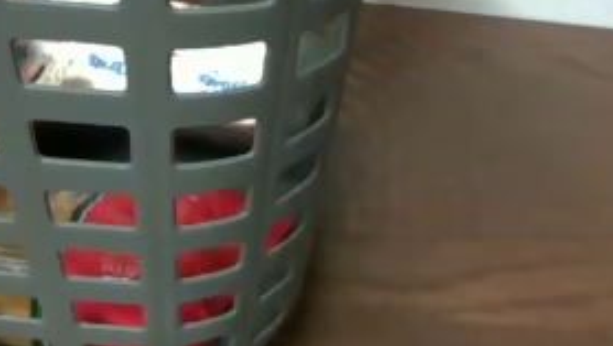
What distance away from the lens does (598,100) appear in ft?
1.648

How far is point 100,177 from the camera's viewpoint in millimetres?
186

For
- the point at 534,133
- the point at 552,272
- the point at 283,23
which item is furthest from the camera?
the point at 534,133

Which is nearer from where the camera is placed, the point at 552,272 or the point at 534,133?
the point at 552,272

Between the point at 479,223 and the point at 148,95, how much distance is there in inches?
10.13

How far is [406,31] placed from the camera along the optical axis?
576mm

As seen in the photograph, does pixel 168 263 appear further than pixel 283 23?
Yes

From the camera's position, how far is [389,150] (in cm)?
43.6

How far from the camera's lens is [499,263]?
36.1 centimetres

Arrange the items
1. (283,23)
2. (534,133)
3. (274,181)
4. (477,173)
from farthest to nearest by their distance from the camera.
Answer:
(534,133) > (477,173) > (274,181) > (283,23)

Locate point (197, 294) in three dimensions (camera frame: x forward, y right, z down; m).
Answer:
(0.223, -0.033, 0.036)

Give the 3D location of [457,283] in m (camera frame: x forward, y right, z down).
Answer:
(0.349, 0.074, 0.053)

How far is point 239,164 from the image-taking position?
19.0cm

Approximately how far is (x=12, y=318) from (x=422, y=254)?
0.654 ft

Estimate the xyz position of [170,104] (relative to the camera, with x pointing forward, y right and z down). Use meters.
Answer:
(0.171, -0.032, -0.016)

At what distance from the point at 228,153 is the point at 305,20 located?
50 millimetres

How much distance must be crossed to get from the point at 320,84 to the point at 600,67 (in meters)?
0.424

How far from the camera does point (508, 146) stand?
1.469 ft

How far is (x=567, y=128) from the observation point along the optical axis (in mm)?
469

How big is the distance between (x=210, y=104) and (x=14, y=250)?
8.9 centimetres

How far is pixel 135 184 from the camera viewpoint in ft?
0.615

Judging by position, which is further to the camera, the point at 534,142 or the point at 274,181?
the point at 534,142

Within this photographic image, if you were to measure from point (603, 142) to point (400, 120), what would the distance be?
135mm
